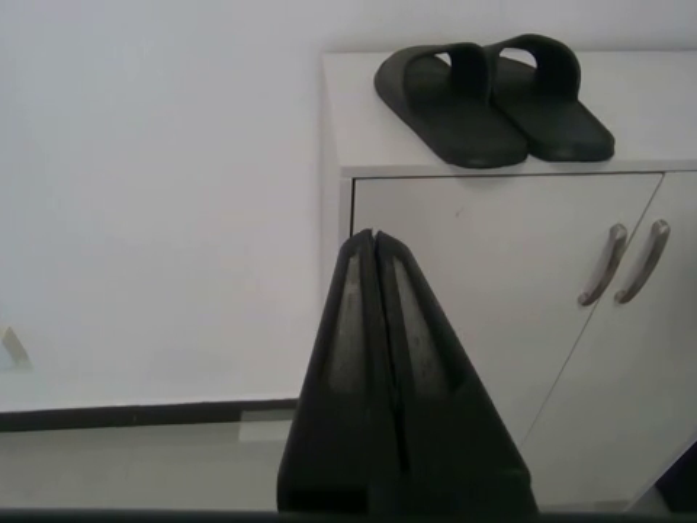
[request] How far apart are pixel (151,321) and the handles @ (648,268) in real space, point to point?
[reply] About 70.5 centimetres.
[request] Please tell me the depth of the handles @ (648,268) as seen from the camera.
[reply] About 42.1 centimetres.
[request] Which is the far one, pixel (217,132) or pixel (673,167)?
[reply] Pixel (217,132).
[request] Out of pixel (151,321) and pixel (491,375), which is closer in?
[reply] Pixel (491,375).
